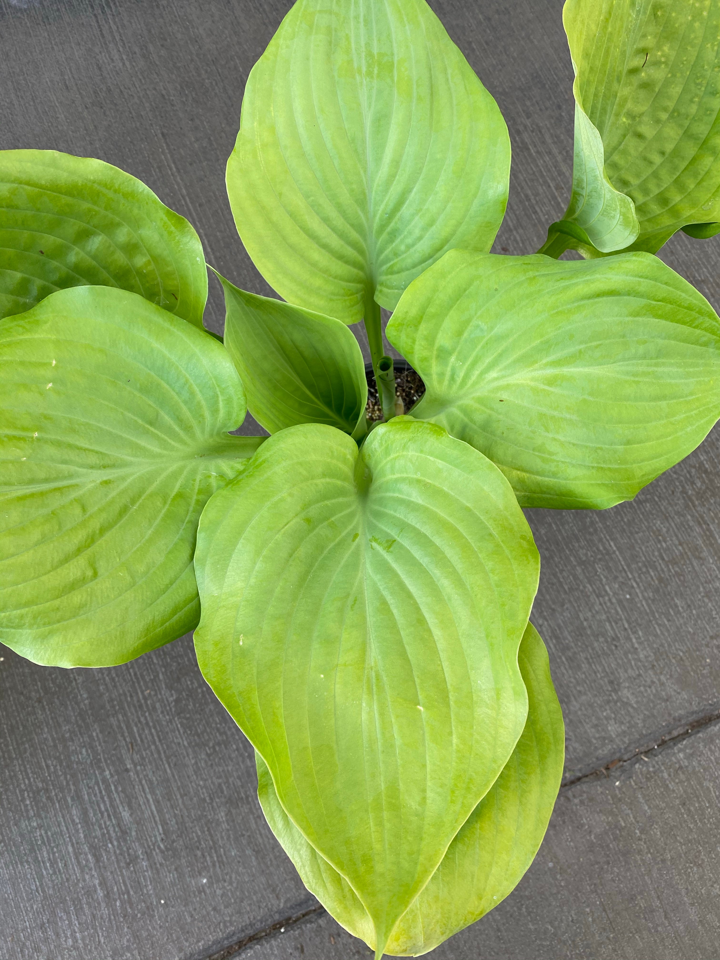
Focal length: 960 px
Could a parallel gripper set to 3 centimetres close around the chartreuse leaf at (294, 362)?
nope
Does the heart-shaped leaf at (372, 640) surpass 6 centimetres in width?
yep
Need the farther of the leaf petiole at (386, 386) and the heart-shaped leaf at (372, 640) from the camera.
the leaf petiole
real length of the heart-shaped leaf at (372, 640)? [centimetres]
24.7 centimetres
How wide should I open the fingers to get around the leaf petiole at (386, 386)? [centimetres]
1.0 centimetres
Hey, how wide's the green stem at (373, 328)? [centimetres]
1.0 centimetres
